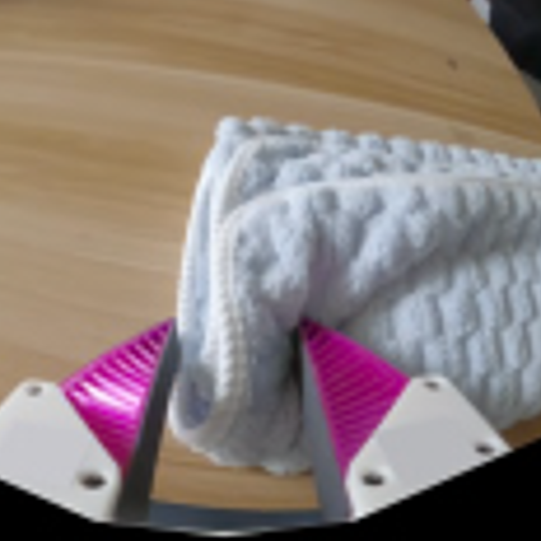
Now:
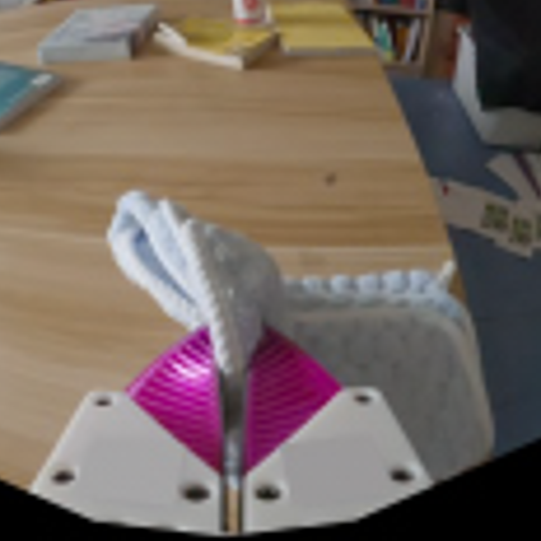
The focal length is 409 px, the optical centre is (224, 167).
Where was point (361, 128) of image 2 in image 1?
[459, 28]
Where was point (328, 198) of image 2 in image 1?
[454, 80]
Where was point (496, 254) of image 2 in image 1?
hidden
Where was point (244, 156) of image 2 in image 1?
[359, 22]
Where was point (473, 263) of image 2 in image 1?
hidden
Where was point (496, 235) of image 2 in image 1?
hidden
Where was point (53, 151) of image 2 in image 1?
out of view
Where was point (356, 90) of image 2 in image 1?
out of view
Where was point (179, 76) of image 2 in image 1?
out of view
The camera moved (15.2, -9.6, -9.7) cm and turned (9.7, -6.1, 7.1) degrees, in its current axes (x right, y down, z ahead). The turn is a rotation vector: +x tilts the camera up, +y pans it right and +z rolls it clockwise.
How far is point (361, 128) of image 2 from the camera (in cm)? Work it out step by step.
In image 1: (459, 28)
Lens distortion: too large to triangulate
Depth ≈ 55.4 cm
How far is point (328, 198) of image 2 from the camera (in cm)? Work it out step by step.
In image 1: (454, 80)
Lens distortion: too large to triangulate
Depth ≈ 45.5 cm
